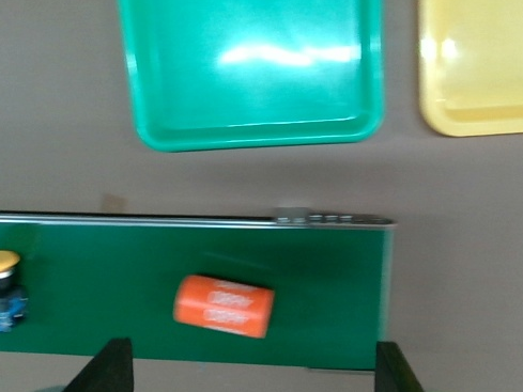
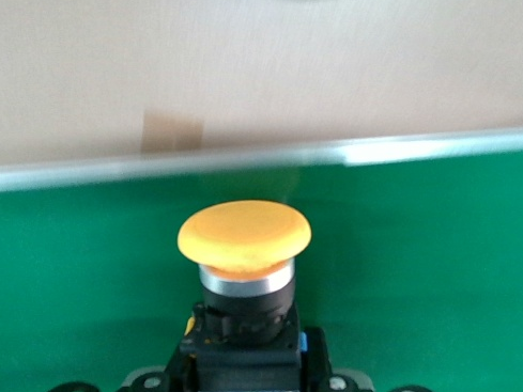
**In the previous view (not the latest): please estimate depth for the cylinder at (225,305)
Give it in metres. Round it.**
Around 0.39 m.

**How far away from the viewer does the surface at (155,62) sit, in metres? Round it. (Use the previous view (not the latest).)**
Around 0.44 m.

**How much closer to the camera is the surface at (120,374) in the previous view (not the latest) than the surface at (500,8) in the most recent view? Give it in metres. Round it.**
0.05 m.

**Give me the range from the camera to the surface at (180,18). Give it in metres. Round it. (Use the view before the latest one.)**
Around 0.43 m.

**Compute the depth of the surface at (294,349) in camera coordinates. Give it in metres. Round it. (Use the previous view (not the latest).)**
Around 0.42 m.

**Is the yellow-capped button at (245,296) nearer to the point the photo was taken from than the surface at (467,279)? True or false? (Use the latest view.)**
True.

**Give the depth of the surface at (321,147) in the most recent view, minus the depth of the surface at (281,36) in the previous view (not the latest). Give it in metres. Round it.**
-0.21 m.

